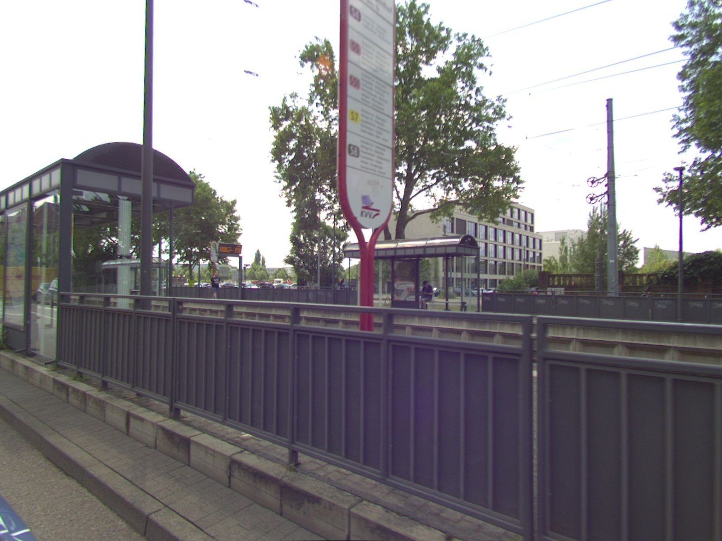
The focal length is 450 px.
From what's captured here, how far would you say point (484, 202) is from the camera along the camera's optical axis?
111ft

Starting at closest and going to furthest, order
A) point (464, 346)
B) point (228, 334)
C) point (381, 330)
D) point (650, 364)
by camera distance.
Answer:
1. point (228, 334)
2. point (650, 364)
3. point (464, 346)
4. point (381, 330)

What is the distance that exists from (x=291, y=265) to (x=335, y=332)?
123ft

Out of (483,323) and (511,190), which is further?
(511,190)

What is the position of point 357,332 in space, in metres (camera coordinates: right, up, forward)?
(-0.13, -2.00, 15.00)

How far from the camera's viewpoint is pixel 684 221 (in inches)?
542

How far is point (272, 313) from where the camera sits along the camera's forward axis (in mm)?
19180

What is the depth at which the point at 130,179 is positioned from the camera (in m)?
6.11

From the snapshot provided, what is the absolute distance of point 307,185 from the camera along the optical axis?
93.8ft

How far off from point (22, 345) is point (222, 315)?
1514cm

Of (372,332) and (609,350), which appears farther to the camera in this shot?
(372,332)

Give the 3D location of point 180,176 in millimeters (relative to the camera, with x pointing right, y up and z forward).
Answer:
(-2692, 1360, 6598)

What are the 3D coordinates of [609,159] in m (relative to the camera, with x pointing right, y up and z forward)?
(12.61, 5.47, 23.49)

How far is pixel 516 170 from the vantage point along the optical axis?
90.6 ft

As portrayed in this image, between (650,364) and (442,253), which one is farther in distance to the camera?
(442,253)

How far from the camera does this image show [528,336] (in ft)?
40.5

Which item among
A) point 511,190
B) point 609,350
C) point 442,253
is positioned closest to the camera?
point 609,350

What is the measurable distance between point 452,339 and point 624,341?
178 inches

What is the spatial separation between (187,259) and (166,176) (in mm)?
43426

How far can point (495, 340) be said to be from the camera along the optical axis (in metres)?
13.0

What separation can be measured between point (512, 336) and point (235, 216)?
143ft

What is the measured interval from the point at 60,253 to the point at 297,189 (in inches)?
951

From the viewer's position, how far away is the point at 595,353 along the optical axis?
37.2 feet
